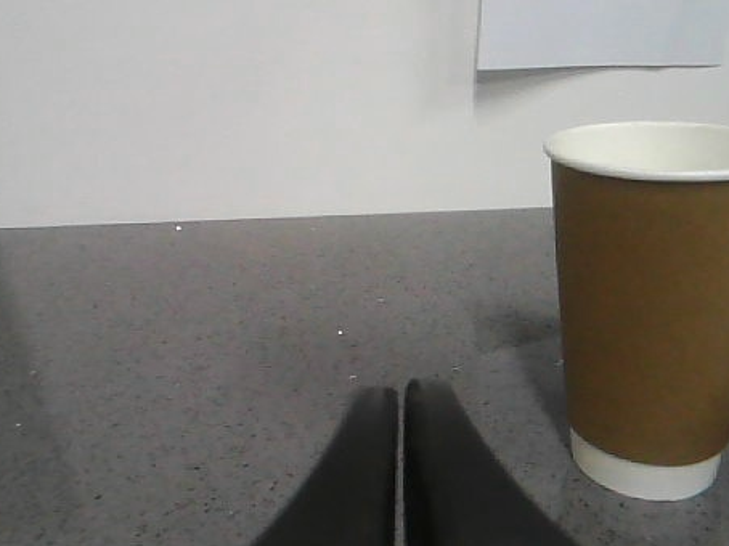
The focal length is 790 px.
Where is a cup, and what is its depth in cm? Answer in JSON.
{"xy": [667, 206], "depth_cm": 25.7}
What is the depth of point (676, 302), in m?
0.269
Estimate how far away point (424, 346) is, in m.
0.400
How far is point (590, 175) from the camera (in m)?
0.269
